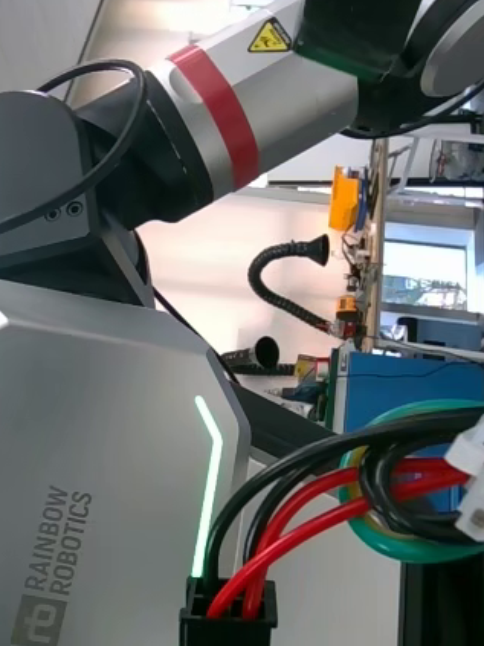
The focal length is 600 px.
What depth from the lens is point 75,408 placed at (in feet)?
0.775

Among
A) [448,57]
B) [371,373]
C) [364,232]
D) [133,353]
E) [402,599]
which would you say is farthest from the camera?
[364,232]

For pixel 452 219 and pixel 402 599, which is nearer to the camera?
pixel 402 599

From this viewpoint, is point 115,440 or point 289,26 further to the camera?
point 289,26

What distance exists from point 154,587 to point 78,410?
0.247ft

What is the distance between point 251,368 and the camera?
3.419m

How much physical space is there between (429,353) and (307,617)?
9.267ft

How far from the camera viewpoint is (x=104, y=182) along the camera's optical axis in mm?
365

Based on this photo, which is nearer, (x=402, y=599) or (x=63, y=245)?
(x=402, y=599)

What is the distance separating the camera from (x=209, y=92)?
14.24 inches

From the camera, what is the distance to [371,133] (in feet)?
1.361

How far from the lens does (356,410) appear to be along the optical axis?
2665mm

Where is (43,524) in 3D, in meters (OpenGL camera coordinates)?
(-0.073, -0.074, -0.214)

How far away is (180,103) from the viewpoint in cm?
36.0

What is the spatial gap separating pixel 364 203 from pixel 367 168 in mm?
240

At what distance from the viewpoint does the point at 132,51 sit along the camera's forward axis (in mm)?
4401

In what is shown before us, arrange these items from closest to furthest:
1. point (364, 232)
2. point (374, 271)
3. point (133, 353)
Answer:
point (133, 353)
point (374, 271)
point (364, 232)

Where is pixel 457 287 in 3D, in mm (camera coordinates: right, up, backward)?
(1355, 216, -3833)

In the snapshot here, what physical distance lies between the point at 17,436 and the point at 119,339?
59 millimetres

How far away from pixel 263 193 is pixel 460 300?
149.8 cm

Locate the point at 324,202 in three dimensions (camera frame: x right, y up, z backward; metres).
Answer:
(0.554, 0.804, -4.152)

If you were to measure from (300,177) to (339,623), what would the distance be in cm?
409.1

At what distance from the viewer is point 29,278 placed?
0.325 metres
